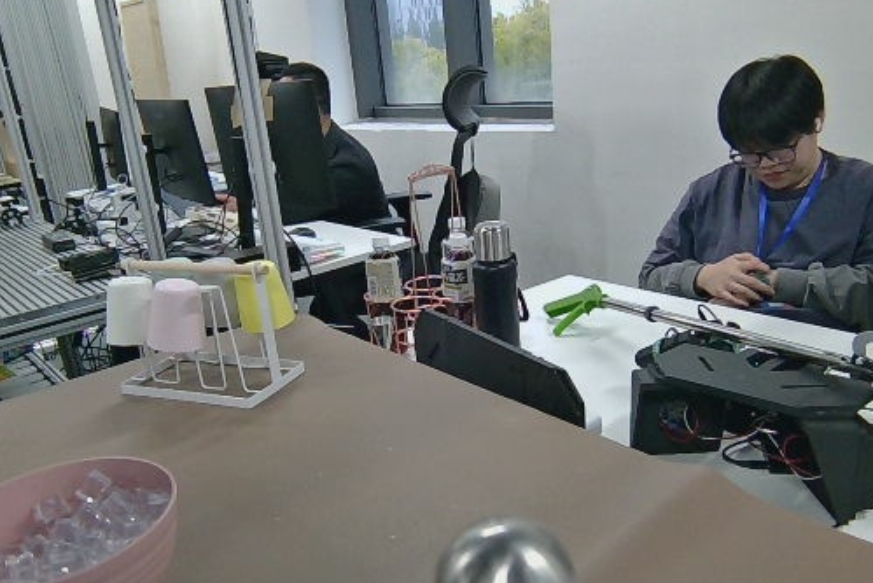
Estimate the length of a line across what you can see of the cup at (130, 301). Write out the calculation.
Real size ≈ 9.2 cm
Opposite edges: (130, 277), (130, 345)
Size in pixels = 345 - 277 = 68 px
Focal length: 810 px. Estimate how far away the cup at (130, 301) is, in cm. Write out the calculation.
Depth = focal length × real size / size in pixels = 810 × 9.2 / 68 = 109.6 cm
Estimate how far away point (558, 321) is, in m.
1.499
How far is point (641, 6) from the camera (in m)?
2.771
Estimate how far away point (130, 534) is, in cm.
67.4
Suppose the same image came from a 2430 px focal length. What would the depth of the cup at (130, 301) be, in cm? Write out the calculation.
Depth = focal length × real size / size in pixels = 2430 × 9.2 / 68 = 328.8 cm
